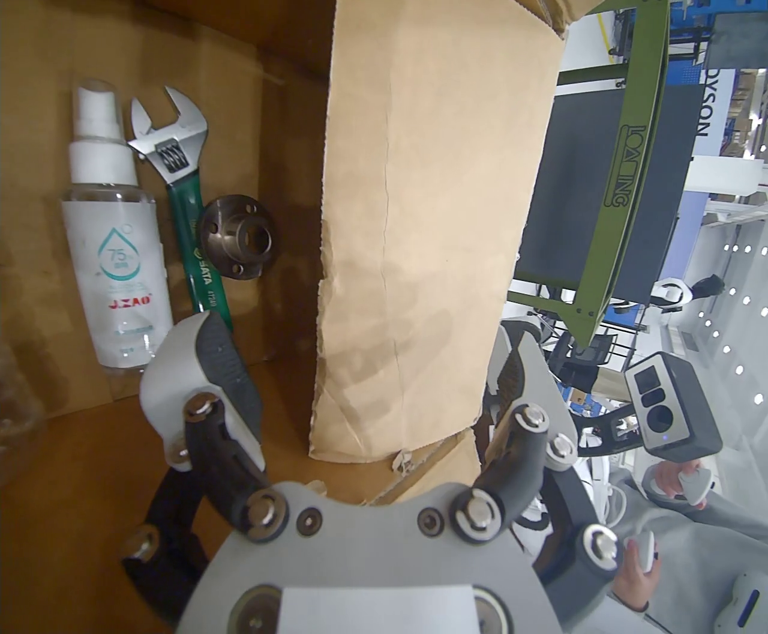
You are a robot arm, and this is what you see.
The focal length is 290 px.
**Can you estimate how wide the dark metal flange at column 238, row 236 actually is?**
4.6 cm.

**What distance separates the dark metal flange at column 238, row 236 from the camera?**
18.2 cm.

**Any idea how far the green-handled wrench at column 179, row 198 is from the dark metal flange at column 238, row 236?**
3.8 cm.

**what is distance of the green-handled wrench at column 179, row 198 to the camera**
16.5 cm.

